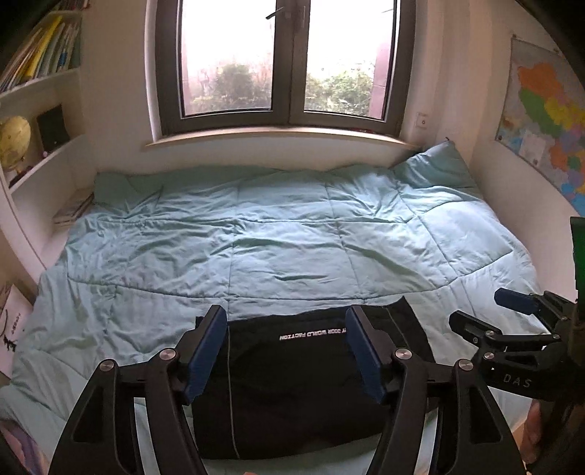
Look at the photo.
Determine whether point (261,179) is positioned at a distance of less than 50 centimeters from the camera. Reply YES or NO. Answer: NO
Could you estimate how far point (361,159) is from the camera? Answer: about 100.5 centimeters
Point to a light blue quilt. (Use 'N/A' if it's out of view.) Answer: (278,238)
